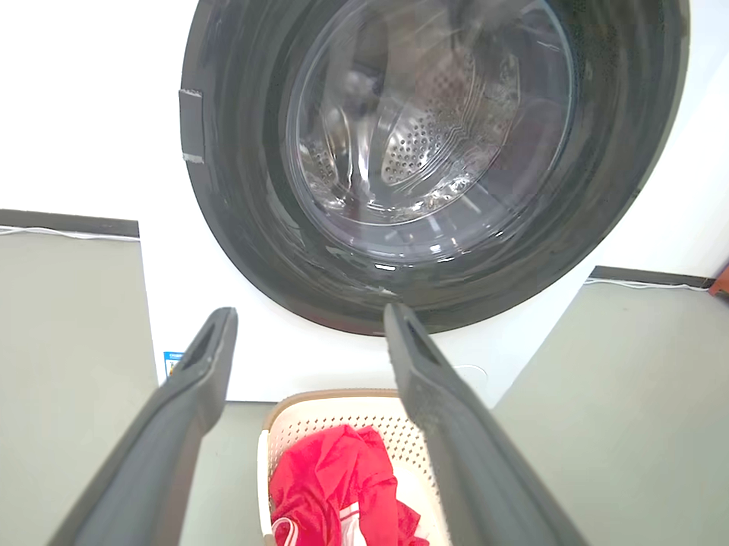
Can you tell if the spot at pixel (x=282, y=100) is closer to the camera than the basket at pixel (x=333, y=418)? Yep.
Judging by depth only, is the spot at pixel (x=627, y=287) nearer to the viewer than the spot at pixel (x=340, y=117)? Nope.
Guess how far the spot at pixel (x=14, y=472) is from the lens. Around 43.1 centimetres.
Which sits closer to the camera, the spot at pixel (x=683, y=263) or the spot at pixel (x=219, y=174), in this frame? The spot at pixel (x=219, y=174).
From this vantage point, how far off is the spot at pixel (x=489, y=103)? Around 41.7 centimetres.
